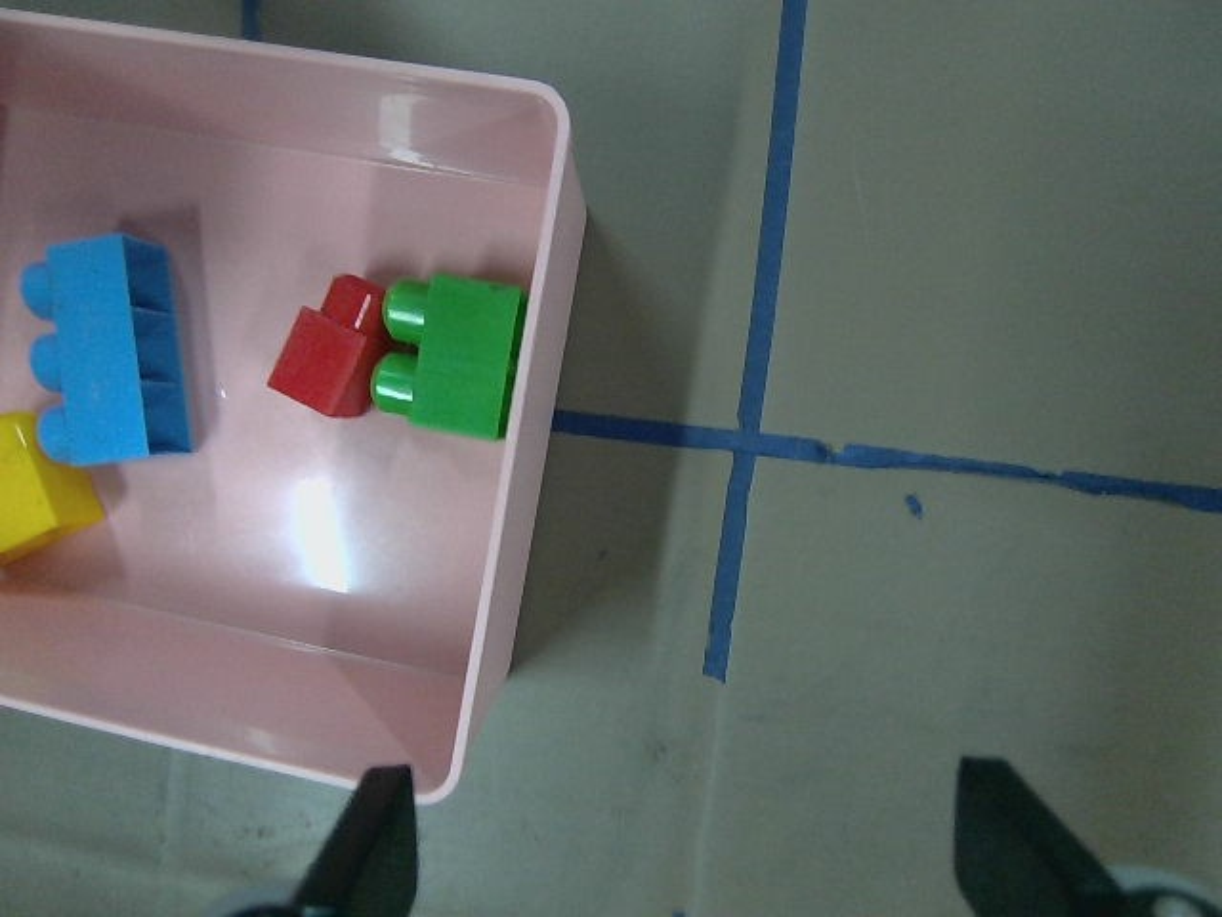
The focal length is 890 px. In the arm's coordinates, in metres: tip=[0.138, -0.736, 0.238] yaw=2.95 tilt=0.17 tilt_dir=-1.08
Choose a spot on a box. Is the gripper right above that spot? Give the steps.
Box: at (291, 600)
Going straight down, the gripper lands at: (705, 607)
Offset right in the image ≈ -0.189 m
Offset up in the image ≈ 0.004 m
Image right, in the arm's axes = (cos(yaw), sin(yaw)) = (cos(2.95), sin(2.95)) = (-0.982, 0.190)
Image up, in the arm's axes = (-sin(yaw), cos(yaw)) = (-0.190, -0.982)
Move = offset right * image right + offset up * image up = -0.189 * (-0.982, 0.190) + 0.004 * (-0.190, -0.982) = (0.185, -0.040) m
New position = tip + move = (0.138, -0.736) + (0.185, -0.040) = (0.323, -0.776) m
Length of the move = sqrt(0.185^2 + (-0.040)^2) = 0.189 m
Lined up (within 0.02 m)? 0.189 >= 0.02, so no
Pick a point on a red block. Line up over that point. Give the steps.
Red block: at (333, 352)
Going straight down, the gripper lands at: (705, 607)
Offset right in the image ≈ -0.151 m
Offset up in the image ≈ 0.111 m
Image right, in the arm's axes = (cos(yaw), sin(yaw)) = (cos(2.95), sin(2.95)) = (-0.982, 0.190)
Image up, in the arm's axes = (-sin(yaw), cos(yaw)) = (-0.190, -0.982)
Move = offset right * image right + offset up * image up = -0.151 * (-0.982, 0.190) + 0.111 * (-0.190, -0.982) = (0.127, -0.138) m
New position = tip + move = (0.138, -0.736) + (0.127, -0.138) = (0.265, -0.874) m
Length of the move = sqrt(0.127^2 + (-0.138)^2) = 0.188 m
Lined up before the move (within 0.02 m)? 0.188 >= 0.02, so no
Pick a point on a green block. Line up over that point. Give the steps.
Green block: at (451, 386)
Going straight down, the gripper lands at: (705, 607)
Offset right in the image ≈ -0.099 m
Offset up in the image ≈ 0.095 m
Image right, in the arm's axes = (cos(yaw), sin(yaw)) = (cos(2.95), sin(2.95)) = (-0.982, 0.190)
Image up, in the arm's axes = (-sin(yaw), cos(yaw)) = (-0.190, -0.982)
Move = offset right * image right + offset up * image up = -0.099 * (-0.982, 0.190) + 0.095 * (-0.190, -0.982) = (0.079, -0.112) m
New position = tip + move = (0.138, -0.736) + (0.079, -0.112) = (0.217, -0.848) m
Length of the move = sqrt(0.079^2 + (-0.112)^2) = 0.137 m
Lined up before the move (within 0.02 m)? 0.137 >= 0.02, so no
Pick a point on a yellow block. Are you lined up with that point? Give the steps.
Yellow block: at (48, 501)
Going straight down, the gripper lands at: (705, 607)
Offset right in the image ≈ -0.282 m
Offset up in the image ≈ 0.052 m
Image right, in the arm's axes = (cos(yaw), sin(yaw)) = (cos(2.95), sin(2.95)) = (-0.982, 0.190)
Image up, in the arm's axes = (-sin(yaw), cos(yaw)) = (-0.190, -0.982)
Move = offset right * image right + offset up * image up = -0.282 * (-0.982, 0.190) + 0.052 * (-0.190, -0.982) = (0.267, -0.105) m
New position = tip + move = (0.138, -0.736) + (0.267, -0.105) = (0.405, -0.841) m
Length of the move = sqrt(0.267^2 + (-0.105)^2) = 0.287 m
Lined up (within 0.02 m)? 0.287 >= 0.02, so no
